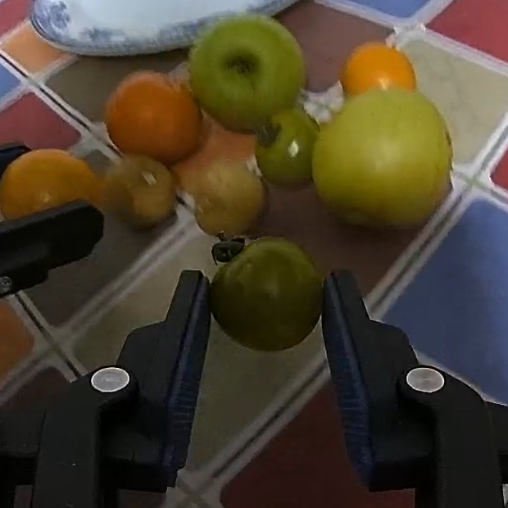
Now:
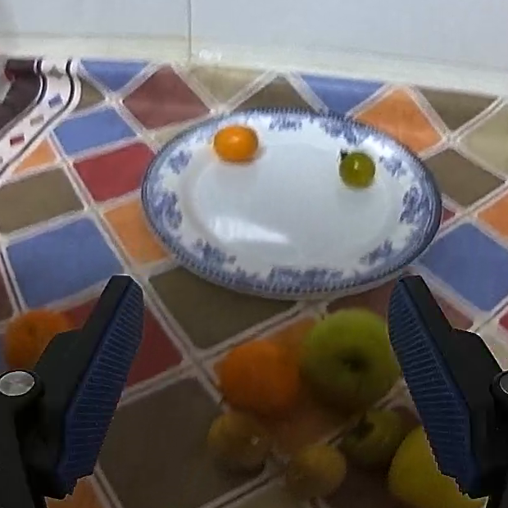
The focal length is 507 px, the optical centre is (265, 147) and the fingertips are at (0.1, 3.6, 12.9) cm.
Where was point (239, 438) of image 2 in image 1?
[131, 180]
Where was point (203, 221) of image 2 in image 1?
[91, 14]
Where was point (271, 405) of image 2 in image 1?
[166, 142]
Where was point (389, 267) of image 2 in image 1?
out of view
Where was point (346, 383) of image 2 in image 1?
[240, 88]
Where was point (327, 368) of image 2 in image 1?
[214, 78]
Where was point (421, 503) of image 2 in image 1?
[357, 199]
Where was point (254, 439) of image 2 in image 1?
[149, 178]
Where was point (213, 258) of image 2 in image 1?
[101, 37]
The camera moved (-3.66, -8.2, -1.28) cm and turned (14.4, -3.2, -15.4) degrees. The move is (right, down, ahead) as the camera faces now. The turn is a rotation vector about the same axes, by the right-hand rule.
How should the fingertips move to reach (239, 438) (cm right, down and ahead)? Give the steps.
Match in image 1: (131, 180)
Lens distortion: too large to triangulate
Depth ≈ 19.6 cm
Right of the camera ≈ -1.1 cm
Down from the camera ≈ 12.7 cm
Offset = (right, down, depth) - fingertips = (-1.1, 12.7, 19.6) - (0.1, 3.6, 12.9) = (-1.2, 9.1, 6.7) cm
Would the fingertips close on that exact spot? no
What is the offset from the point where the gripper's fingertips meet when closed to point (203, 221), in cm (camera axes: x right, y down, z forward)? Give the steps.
Match in image 1: (91, 14)
Lens distortion: too large to triangulate
Depth ≈ 34.8 cm
Right of the camera = (x - centre x) · depth / focal length = (203 - 265) · 34.8 / 507 = -4.3 cm
Down from the camera = (y - centre y) · depth / focal length = (221 - 147) · 34.8 / 507 = 5.1 cm
Offset = (right, down, depth) - fingertips = (-4.3, 5.1, 34.8) - (0.1, 3.6, 12.9) = (-4.4, 1.5, 21.9) cm
Would the fingertips close on that exact spot? no
